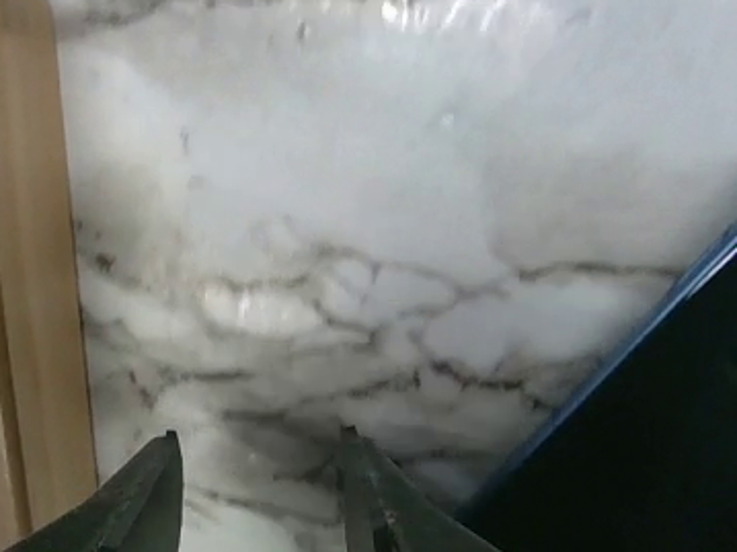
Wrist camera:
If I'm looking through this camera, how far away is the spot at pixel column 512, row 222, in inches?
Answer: Depth: 5.2 inches.
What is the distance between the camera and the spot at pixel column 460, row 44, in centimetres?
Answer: About 12.9 centimetres from the camera.
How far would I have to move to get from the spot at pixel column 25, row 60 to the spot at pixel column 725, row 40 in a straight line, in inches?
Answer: About 4.4 inches.
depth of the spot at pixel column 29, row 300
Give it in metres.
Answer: Close to 0.147 metres.
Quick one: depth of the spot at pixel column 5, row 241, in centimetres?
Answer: About 14.0 centimetres.
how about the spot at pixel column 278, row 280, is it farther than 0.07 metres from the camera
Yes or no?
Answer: yes
